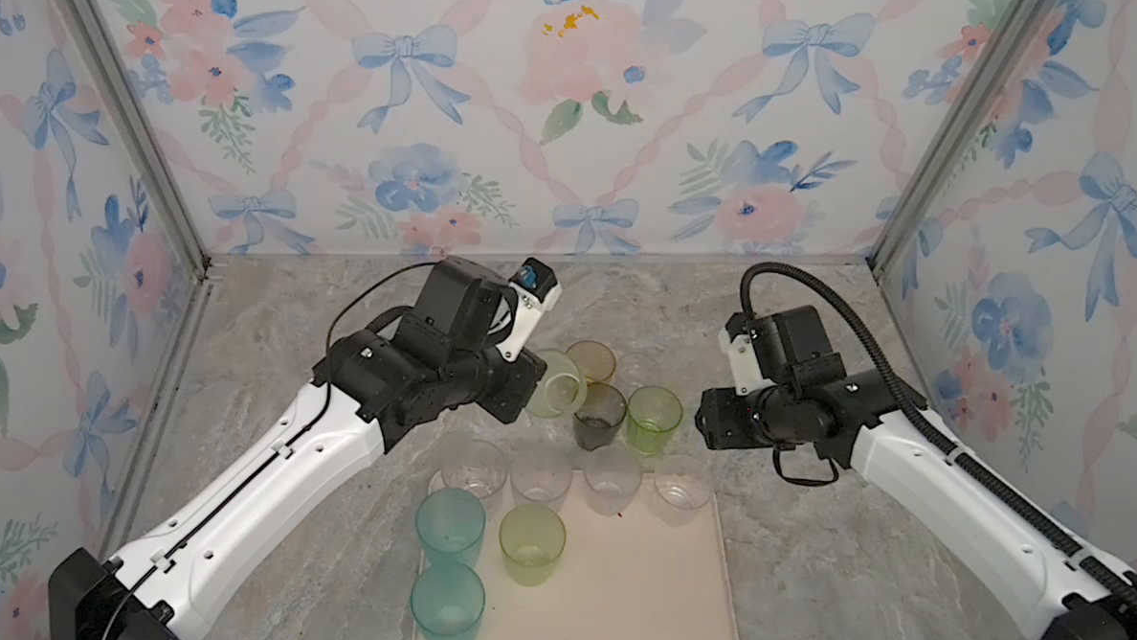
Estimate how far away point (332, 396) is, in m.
0.51
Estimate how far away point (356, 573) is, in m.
0.90
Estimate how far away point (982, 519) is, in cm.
48.8
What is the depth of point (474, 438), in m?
1.03
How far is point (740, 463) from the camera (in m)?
1.00
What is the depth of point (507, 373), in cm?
67.3
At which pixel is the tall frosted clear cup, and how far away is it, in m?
(542, 471), 0.936 m
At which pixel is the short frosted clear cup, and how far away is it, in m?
(612, 475), 0.949 m
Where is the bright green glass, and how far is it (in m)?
(647, 419), 1.029 m
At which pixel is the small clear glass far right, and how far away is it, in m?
(680, 485), 0.947 m
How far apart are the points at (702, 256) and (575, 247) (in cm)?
23.1
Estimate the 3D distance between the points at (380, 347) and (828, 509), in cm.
70.5
